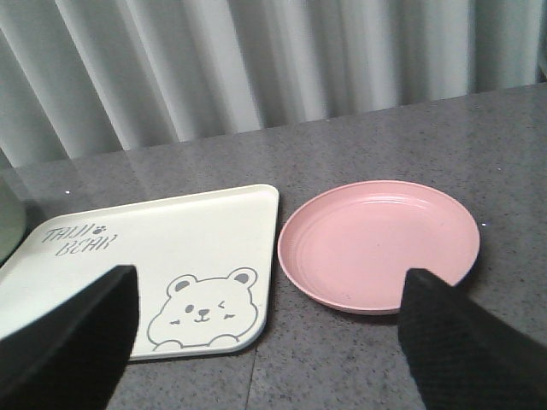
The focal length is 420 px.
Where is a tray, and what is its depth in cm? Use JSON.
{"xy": [200, 248], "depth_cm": 51.5}
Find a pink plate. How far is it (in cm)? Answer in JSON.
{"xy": [348, 247], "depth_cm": 45.5}
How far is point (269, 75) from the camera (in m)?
0.763
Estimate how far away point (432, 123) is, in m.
0.659
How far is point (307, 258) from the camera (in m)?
0.452
